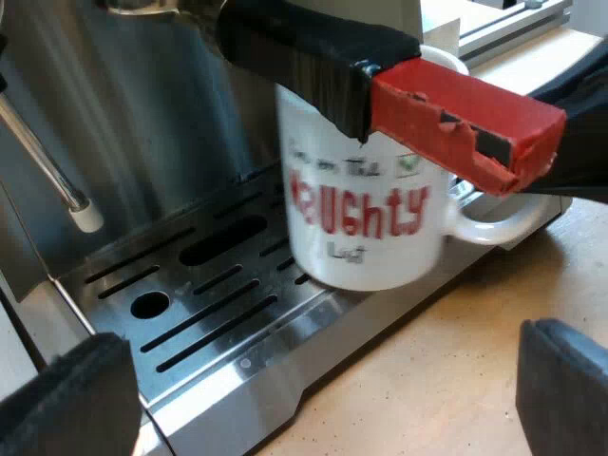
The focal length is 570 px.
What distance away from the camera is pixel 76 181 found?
0.968 ft

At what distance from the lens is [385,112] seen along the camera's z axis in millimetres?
153

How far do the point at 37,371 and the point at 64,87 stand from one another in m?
0.13

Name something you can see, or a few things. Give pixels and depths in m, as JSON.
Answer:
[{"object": "light wooden desk", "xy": [456, 380], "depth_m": 0.308}]

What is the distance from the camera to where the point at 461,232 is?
29.1cm

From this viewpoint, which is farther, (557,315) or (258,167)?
(258,167)

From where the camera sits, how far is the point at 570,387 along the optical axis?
9.6 cm

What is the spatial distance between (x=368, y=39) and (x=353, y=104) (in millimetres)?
20

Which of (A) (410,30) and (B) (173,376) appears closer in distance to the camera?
(B) (173,376)

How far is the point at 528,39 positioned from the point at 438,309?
403 mm

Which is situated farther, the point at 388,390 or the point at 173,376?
the point at 388,390

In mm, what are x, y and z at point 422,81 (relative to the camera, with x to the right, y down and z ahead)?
(28, -41, 149)

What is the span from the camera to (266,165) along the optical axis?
377mm

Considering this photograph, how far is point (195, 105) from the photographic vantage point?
1.054 ft

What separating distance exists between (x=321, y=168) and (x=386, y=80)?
9.7cm

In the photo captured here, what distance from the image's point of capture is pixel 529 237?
38.9cm

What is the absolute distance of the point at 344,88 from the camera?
158 mm

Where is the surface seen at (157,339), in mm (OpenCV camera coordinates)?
(-74, 47, 276)
